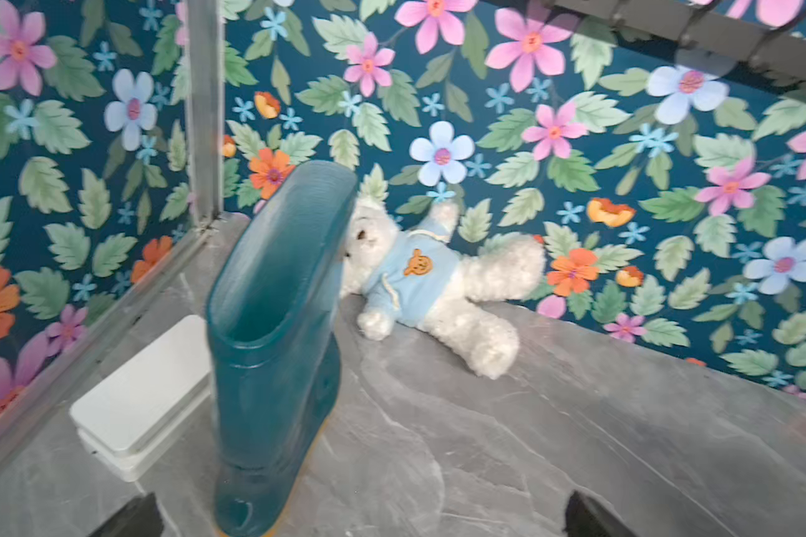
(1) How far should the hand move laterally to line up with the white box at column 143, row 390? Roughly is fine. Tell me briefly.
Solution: Roughly 208 millimeters to the left.
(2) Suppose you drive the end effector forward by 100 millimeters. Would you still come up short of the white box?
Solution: Yep.
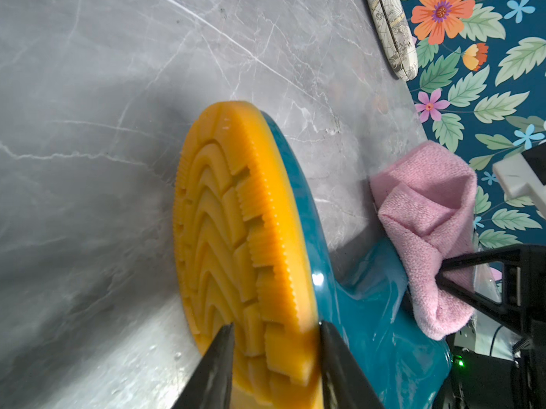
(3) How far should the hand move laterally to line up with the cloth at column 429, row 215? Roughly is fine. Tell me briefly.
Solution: Roughly 145 millimeters to the right.
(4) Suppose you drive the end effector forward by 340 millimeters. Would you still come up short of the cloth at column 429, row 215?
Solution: Nope.
